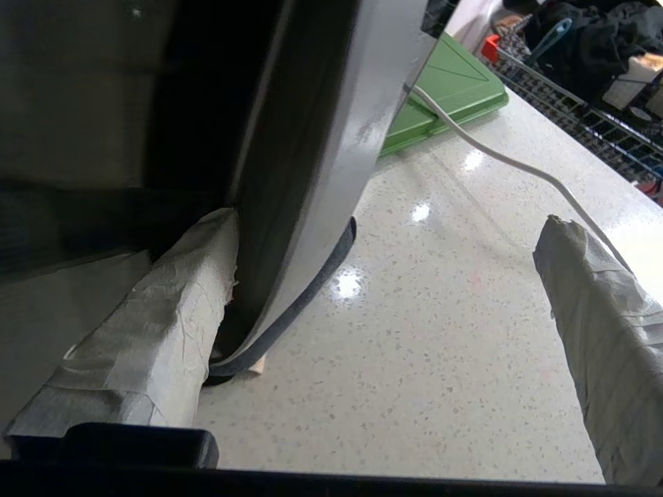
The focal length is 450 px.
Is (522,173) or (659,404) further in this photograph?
(522,173)

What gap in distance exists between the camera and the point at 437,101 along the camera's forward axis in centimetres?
48.3

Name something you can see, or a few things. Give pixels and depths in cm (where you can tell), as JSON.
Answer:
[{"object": "green board", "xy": [453, 90], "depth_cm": 51.1}, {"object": "white cable", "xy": [508, 161]}, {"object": "wire basket", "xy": [649, 89]}, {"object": "curved silver strip", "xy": [329, 152]}]

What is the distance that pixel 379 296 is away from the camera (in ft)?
1.099

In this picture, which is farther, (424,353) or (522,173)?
(522,173)

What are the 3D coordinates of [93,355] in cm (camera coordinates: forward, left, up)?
(7.7, 4.1, -1.8)

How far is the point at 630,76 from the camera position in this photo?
953 millimetres

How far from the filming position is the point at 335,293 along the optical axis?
32.4 centimetres

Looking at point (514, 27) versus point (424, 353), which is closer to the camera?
point (424, 353)

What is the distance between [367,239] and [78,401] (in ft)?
0.995

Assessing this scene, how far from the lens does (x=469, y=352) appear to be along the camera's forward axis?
1.096ft

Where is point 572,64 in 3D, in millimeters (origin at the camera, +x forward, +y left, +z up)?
(992, -552, 423)

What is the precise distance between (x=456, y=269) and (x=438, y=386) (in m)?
0.113

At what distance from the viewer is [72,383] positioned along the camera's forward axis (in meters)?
0.072

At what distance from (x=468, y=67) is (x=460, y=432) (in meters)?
0.451

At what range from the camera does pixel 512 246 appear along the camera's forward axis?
0.424 meters

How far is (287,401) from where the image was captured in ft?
0.872

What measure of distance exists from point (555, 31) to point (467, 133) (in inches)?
28.33
